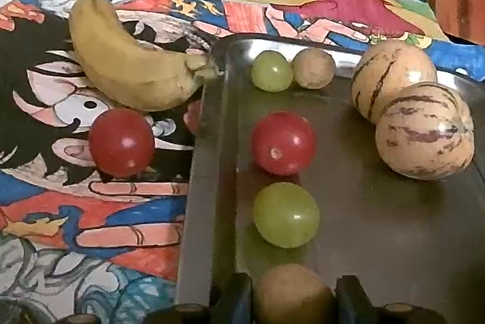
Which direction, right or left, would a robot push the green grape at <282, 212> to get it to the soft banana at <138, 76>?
left
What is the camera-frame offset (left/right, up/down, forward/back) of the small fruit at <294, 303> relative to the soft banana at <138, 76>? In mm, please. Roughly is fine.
right by 72mm; down by 82mm; back by 79mm
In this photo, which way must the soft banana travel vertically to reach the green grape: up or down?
down
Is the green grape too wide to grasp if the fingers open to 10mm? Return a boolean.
true
